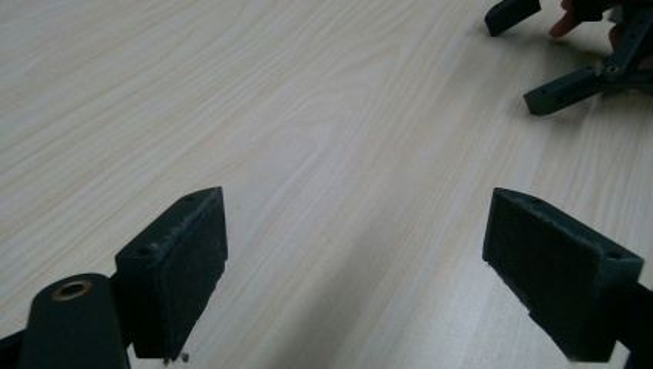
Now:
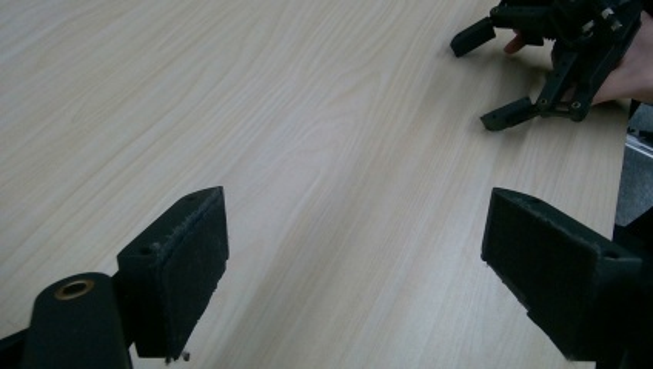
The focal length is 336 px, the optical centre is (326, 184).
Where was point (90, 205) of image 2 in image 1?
[20, 167]
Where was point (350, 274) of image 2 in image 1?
[346, 277]
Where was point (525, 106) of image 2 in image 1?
[587, 77]
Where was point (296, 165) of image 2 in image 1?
[288, 138]
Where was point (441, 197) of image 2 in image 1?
[473, 188]
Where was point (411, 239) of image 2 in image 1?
[434, 237]
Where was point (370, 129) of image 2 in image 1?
[384, 105]
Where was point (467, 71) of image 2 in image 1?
[504, 52]
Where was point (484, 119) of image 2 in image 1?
[529, 97]
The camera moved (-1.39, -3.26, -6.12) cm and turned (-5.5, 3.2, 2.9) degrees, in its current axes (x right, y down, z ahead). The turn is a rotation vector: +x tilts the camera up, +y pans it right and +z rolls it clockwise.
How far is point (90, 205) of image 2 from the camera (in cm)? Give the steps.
Same point in image 1: (20, 167)
Lens distortion: small
Without the rotation = (20, 167) rotated by (5.5, -3.2, -2.9) degrees = (-20, 150)
Parallax in x = -20 − 90 = -110 px
Pixels from centre = -20 − 326 = -346 px
Depth = (focal length × move right − pixels from centre × move ahead) / parallax = (336 × (-1.39) − (-346) × (-6.12)) / (-110) = (-467.04 − 2117.52) / (-110) = -2584.56 / (-110) = 23.5 cm
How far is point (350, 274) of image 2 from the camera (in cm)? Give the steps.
Same point in image 1: (346, 277)
Lens distortion: small
Without the rotation = (346, 277) rotated by (5.5, -3.2, -2.9) degrees = (331, 242)
Parallax in y = 242 − 274 = -32 px
Pixels from centre = 242 − 184 = 58 px
Depth = (focal length × move down − pixels from centre × move ahead) / parallax = (336 × (-3.26) − 58 × (-6.12)) / (-32) = (-1095.36 − (-354.96)) / (-32) = -740.4 / (-32) = 23.1 cm
